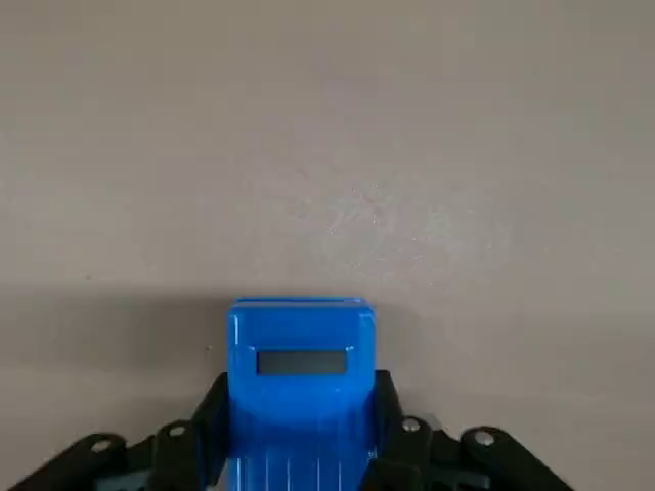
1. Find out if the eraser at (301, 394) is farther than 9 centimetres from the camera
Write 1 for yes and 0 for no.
1
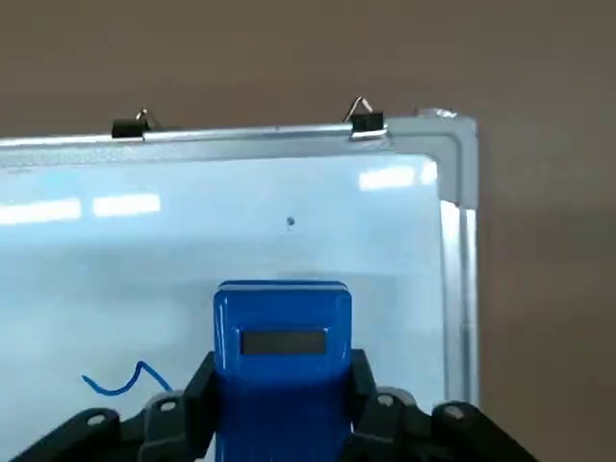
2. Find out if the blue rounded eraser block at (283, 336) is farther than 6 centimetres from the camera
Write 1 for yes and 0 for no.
1
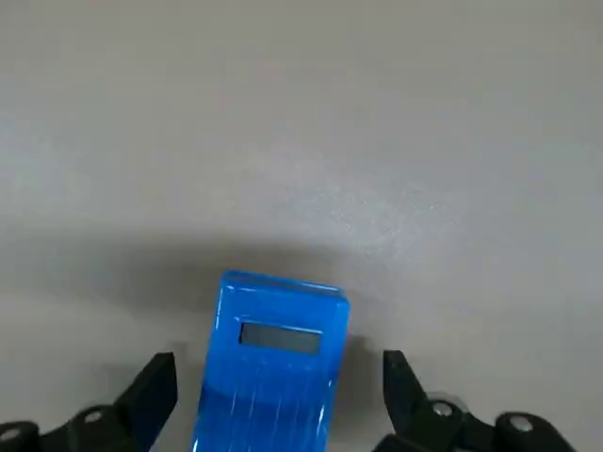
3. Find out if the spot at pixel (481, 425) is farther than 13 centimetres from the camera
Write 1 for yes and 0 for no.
0
